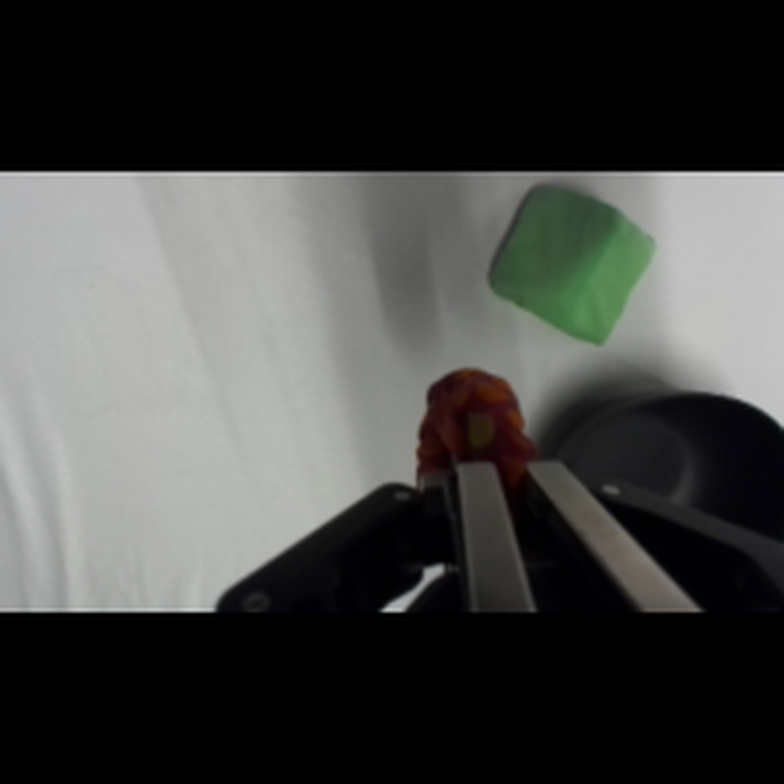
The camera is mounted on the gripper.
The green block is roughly ninety-three millimetres across.
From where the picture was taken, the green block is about two hundred seventy-six millimetres away.
